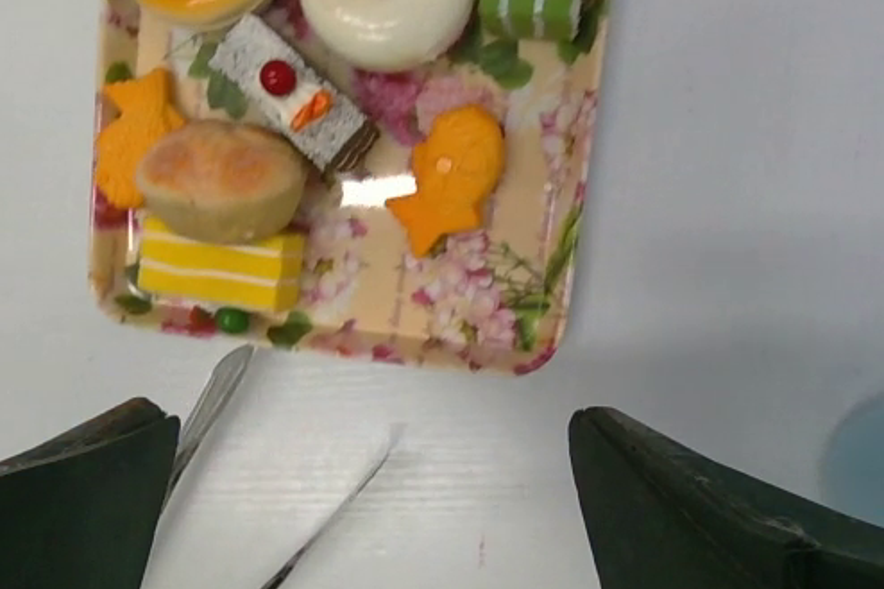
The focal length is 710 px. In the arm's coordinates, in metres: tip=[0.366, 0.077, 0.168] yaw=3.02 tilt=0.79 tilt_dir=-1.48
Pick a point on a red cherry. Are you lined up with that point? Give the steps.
Red cherry: at (276, 74)
Where the gripper would land if it went straight down: (452, 334)
Error right in the picture: about -0.061 m
Error up in the picture: about 0.099 m
Picture right, in the arm's axes = (cos(yaw), sin(yaw)) = (cos(3.02), sin(3.02)) = (-0.993, 0.121)
Picture up, in the arm's axes = (-sin(yaw), cos(yaw)) = (-0.121, -0.993)
Move = error right * picture right + error up * picture up = -0.061 * (-0.993, 0.121) + 0.099 * (-0.121, -0.993) = (0.049, -0.106) m
New position = tip + move = (0.366, 0.077) + (0.049, -0.106) = (0.415, -0.029) m
Distance to move = sqrt(0.049^2 + (-0.106)^2) = 0.117 m
Lined up (within 0.02 m)? 0.117 >= 0.02, so no
